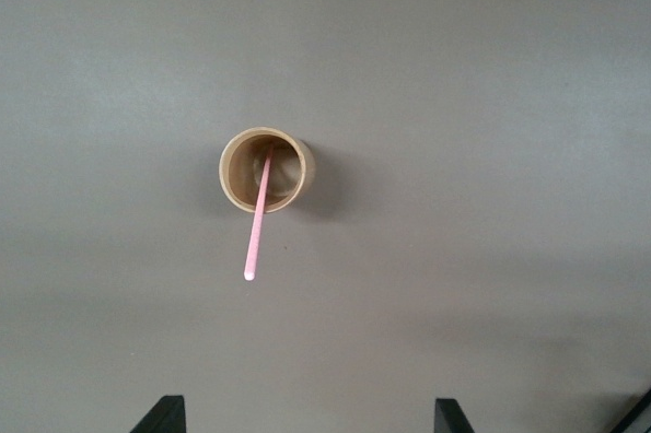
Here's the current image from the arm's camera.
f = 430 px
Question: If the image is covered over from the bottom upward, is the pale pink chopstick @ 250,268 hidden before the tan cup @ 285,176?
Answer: yes

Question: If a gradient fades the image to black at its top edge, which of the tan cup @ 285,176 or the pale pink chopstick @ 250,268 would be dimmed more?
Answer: the tan cup

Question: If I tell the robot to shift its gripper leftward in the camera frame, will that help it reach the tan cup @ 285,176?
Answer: yes

